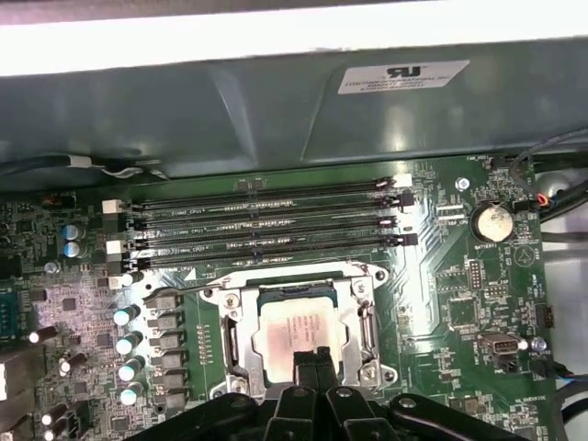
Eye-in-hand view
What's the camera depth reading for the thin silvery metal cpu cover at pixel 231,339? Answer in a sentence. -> The camera is 192 millimetres from the thin silvery metal cpu cover at pixel 231,339.
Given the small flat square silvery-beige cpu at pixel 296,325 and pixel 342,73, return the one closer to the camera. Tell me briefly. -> Pixel 342,73.
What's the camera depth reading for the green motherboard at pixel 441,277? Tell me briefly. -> Approximately 202 millimetres.
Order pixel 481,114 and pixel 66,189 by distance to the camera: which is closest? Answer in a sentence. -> Pixel 481,114 is nearer the lens.
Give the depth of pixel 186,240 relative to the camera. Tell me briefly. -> Around 195 millimetres.
